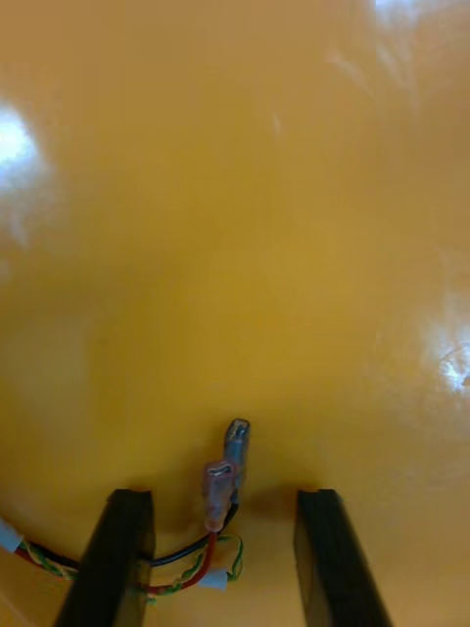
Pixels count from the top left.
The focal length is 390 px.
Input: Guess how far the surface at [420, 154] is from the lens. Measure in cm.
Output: about 7.1 centimeters
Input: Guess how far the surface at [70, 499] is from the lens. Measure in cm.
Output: about 10.4 centimeters
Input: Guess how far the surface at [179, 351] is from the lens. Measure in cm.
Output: about 8.7 centimeters
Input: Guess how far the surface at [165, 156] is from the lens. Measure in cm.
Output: about 7.1 centimeters
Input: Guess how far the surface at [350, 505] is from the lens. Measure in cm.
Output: about 10.5 centimeters
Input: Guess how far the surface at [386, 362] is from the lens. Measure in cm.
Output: about 8.8 centimeters
